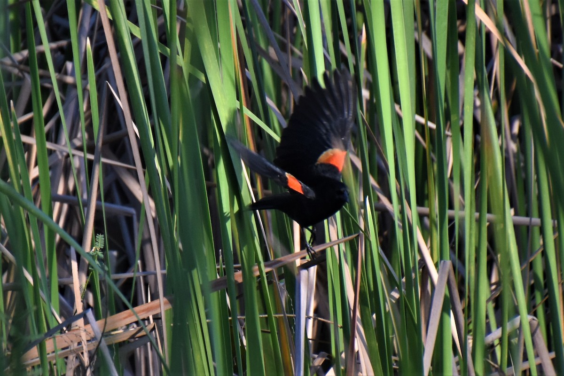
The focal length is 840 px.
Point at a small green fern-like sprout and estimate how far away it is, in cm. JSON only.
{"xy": [96, 257], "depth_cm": 126.6}
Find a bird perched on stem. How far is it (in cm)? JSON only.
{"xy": [310, 154], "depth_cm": 153.1}
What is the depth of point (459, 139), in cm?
127.6
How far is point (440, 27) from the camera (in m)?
1.222
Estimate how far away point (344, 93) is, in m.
1.423
